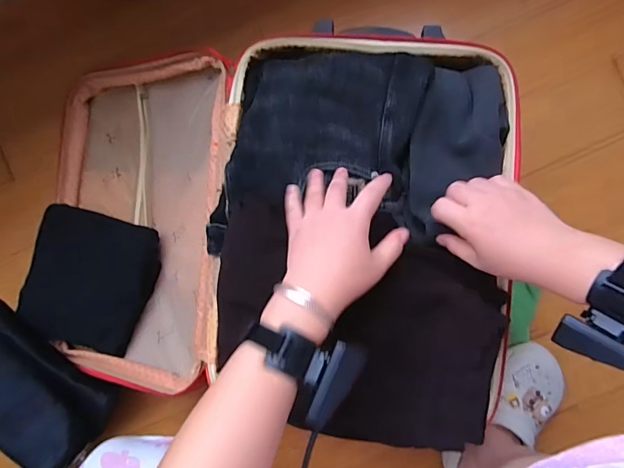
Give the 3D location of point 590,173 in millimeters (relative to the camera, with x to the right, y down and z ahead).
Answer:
(472, -103, 687)

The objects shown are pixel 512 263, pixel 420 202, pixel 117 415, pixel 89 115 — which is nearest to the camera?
pixel 512 263

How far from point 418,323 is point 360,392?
101 millimetres

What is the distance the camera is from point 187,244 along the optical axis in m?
0.628

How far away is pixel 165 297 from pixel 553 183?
27.30 inches

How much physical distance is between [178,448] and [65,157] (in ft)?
1.956

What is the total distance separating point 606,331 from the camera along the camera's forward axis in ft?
1.096

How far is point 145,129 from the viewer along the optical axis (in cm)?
67.5

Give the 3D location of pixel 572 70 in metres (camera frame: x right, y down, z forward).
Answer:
(0.446, -0.280, 0.693)

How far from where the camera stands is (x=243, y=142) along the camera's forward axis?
0.491 meters

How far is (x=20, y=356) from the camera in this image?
0.620 m

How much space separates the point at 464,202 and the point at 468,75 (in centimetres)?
19.3

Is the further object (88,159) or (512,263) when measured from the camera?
(88,159)

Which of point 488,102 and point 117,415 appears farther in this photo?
point 117,415

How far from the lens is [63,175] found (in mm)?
693

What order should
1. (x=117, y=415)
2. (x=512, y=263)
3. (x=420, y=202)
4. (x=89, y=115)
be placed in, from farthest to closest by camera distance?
(x=89, y=115)
(x=117, y=415)
(x=420, y=202)
(x=512, y=263)

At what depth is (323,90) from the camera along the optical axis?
0.479 m

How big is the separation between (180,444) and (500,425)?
0.481 m

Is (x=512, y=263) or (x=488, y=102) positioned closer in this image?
(x=512, y=263)

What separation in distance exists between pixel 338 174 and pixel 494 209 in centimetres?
16.0

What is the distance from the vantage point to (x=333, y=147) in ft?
1.611

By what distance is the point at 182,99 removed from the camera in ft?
2.028

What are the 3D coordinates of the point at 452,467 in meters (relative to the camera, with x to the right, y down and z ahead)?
(0.216, 0.360, 0.623)
